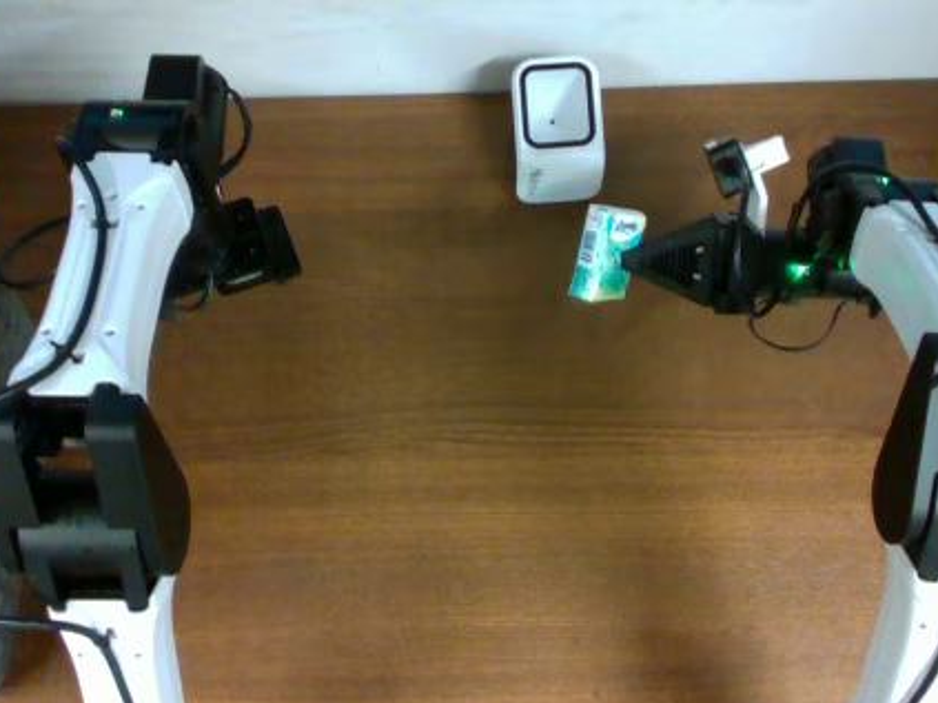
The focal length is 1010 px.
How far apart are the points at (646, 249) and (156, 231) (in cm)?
39.8
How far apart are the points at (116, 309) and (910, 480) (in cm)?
45.5
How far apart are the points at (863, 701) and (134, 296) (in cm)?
52.8
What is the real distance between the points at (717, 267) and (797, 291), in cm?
6.8
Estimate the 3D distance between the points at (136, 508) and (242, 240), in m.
0.337
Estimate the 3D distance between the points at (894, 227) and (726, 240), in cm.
14.6
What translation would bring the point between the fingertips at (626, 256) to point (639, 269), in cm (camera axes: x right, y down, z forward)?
1.0, 1.1, -0.3
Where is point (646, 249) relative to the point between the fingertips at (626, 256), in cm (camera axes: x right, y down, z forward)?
1.5, -0.4, -1.0
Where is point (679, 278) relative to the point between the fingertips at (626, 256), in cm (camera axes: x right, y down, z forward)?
4.3, 1.9, -0.5
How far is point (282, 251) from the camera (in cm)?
84.2
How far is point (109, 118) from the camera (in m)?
0.646
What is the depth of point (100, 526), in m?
0.557
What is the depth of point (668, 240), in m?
0.820
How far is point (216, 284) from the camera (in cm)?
81.3
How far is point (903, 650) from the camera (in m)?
0.616
